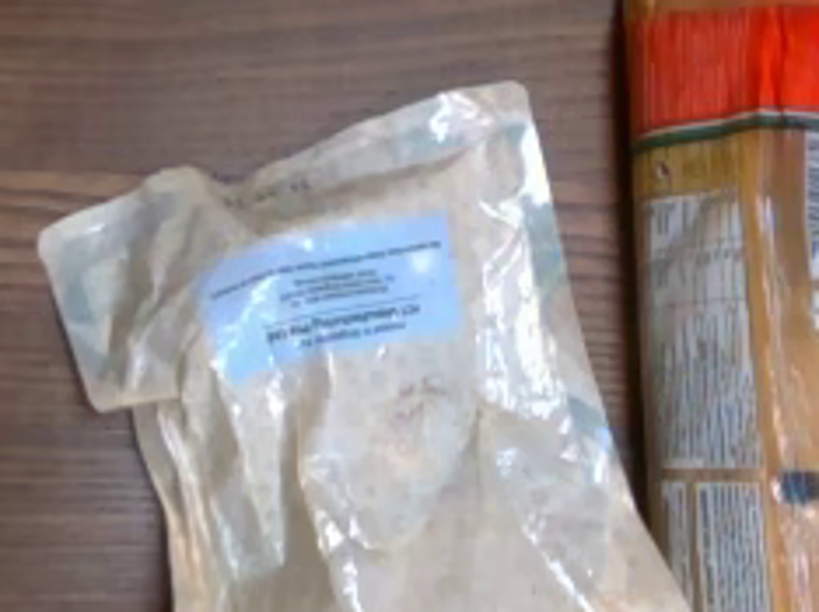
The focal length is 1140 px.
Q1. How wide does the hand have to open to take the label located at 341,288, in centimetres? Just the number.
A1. 3.2

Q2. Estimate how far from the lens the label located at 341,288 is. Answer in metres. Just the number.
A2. 0.307

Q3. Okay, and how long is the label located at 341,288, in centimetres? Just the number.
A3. 7.2

